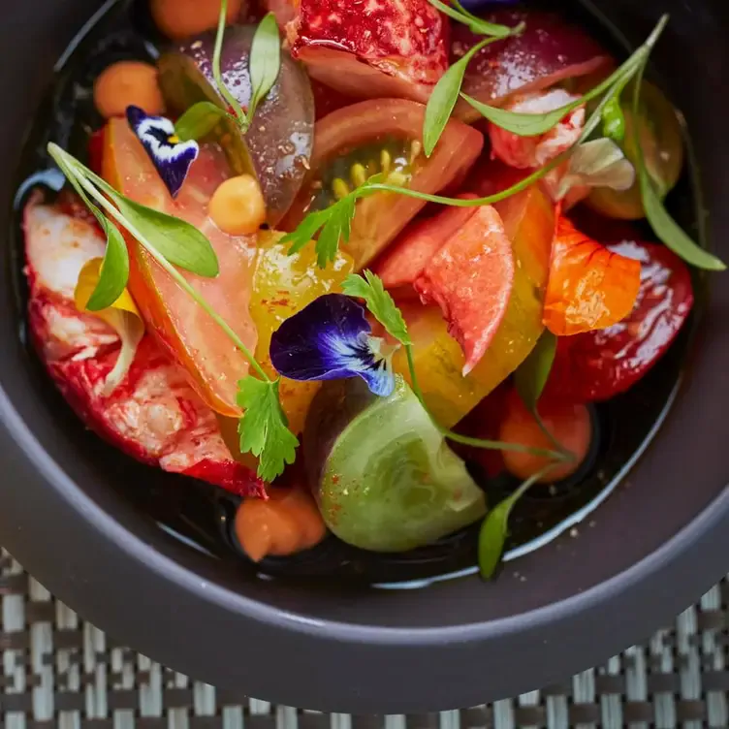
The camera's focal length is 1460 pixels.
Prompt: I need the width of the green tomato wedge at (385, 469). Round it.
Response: approx. 1 inch

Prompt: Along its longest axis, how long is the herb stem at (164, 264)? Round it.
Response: approx. 2 inches

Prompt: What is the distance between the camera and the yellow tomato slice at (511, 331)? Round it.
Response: approx. 9 inches

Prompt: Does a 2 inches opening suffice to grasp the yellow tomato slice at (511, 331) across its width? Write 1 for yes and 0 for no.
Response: 1

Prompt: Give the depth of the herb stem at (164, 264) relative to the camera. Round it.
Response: approx. 9 inches

